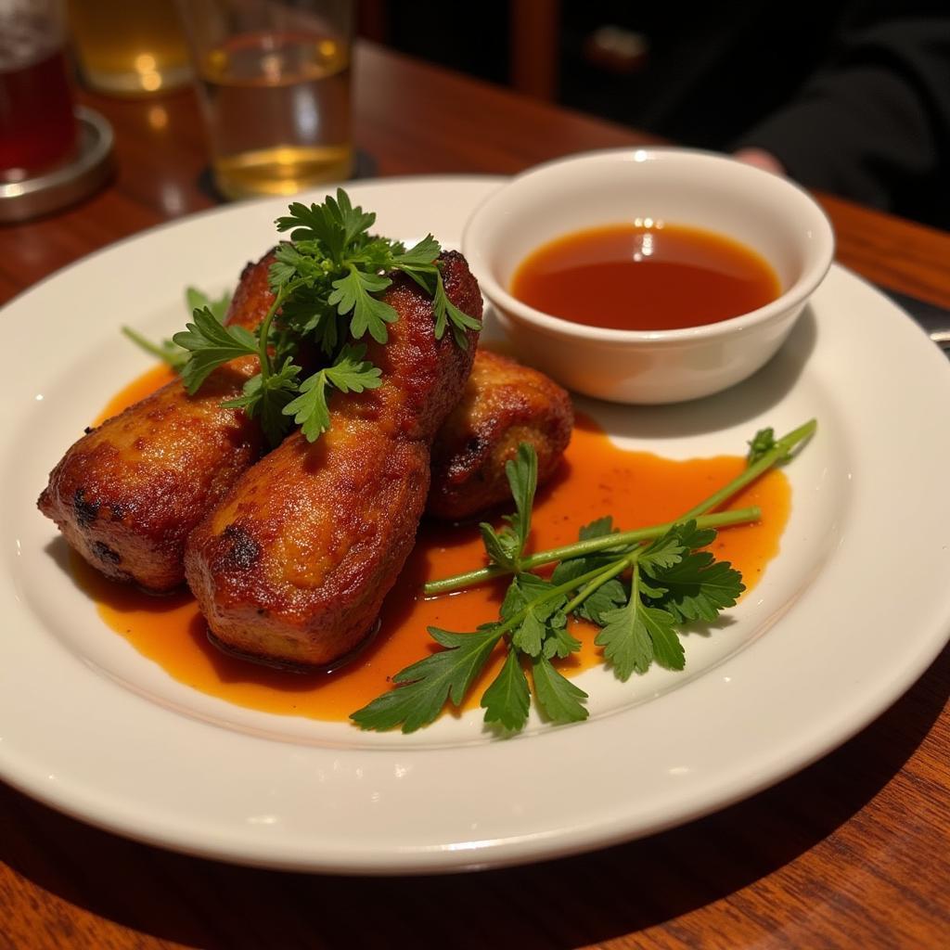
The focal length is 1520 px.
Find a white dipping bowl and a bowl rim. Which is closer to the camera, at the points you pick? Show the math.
White dipping bowl: pixel (667, 202), depth ≈ 44.0 cm
Bowl rim: pixel (651, 337), depth ≈ 37.5 cm
Comparison: 37.5 < 44.0
Answer: bowl rim
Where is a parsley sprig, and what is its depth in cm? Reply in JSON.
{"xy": [586, 591], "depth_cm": 33.5}
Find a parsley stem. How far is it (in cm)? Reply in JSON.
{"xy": [585, 547], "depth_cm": 34.3}
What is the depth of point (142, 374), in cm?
41.7
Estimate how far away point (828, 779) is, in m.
0.31
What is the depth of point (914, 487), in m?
0.34
